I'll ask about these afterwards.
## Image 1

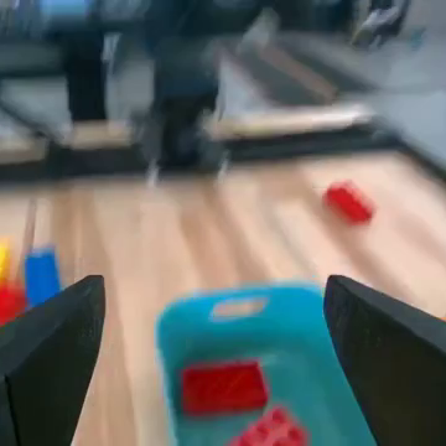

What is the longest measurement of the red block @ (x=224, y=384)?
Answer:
~2.5 inches
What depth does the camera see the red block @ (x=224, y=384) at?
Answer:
~12.4 inches
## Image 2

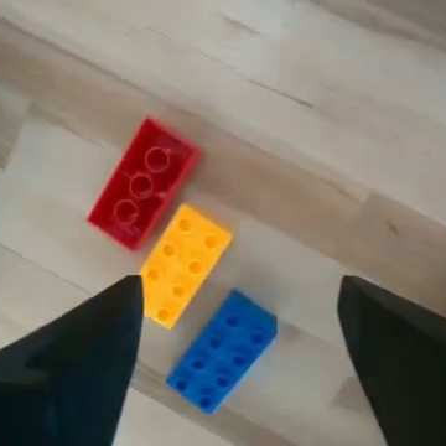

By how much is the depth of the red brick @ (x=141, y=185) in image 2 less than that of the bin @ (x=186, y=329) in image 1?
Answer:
3.8 inches
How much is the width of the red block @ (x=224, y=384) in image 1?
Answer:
~1.4 inches
